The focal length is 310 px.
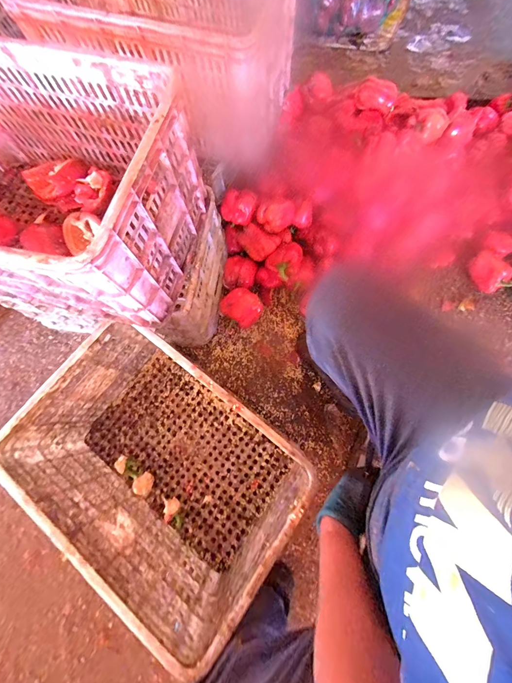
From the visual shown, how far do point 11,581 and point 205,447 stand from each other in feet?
1.647

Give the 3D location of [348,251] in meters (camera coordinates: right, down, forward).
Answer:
(0.266, -0.262, 0.835)

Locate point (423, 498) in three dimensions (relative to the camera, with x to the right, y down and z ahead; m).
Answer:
(0.158, 0.144, 0.302)

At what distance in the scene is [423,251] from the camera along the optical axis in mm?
893

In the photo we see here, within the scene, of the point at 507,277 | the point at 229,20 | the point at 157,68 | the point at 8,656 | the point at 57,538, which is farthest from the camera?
the point at 507,277

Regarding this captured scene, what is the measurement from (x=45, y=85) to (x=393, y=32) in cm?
149.0

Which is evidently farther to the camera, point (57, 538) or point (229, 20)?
point (229, 20)

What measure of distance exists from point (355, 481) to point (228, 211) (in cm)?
69.0

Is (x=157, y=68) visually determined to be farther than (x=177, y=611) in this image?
No

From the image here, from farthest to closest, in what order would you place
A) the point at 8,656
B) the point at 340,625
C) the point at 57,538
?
the point at 8,656
the point at 57,538
the point at 340,625

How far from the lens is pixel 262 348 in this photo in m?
0.901

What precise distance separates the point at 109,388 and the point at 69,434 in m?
0.138

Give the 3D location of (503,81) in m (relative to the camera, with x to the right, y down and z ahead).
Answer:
(1.015, -1.065, 1.084)

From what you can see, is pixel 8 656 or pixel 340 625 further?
pixel 8 656

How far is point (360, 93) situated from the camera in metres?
0.786

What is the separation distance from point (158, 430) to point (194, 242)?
1.642ft

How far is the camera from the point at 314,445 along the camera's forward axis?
0.842 meters

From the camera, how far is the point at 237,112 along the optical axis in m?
0.596

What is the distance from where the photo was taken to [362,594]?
0.399m

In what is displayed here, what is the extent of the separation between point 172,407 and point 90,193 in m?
0.558

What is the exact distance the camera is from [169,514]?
0.786 metres

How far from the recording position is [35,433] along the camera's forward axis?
686mm

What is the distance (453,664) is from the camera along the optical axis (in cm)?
18.8
